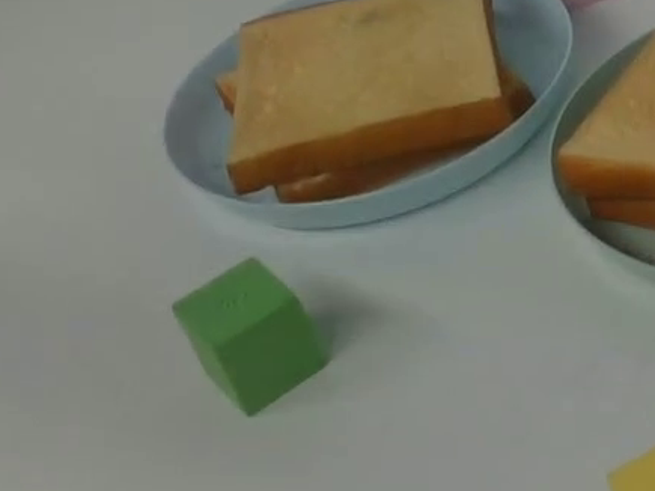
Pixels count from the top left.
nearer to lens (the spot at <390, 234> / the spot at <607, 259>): The spot at <607, 259>.
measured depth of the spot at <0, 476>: 0.533 meters.
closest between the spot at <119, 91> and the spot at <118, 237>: The spot at <118, 237>.
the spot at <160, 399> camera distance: 0.535 meters.
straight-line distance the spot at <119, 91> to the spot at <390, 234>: 0.226 meters.
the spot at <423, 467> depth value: 0.462 meters.
